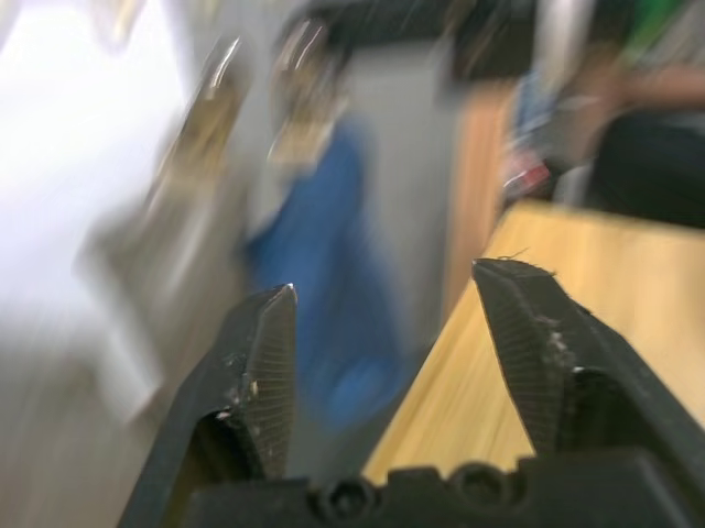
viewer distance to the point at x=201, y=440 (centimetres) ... 6.3
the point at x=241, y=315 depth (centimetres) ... 8.4
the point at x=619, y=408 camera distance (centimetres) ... 6.4
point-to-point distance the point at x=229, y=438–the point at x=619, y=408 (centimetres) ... 5.8
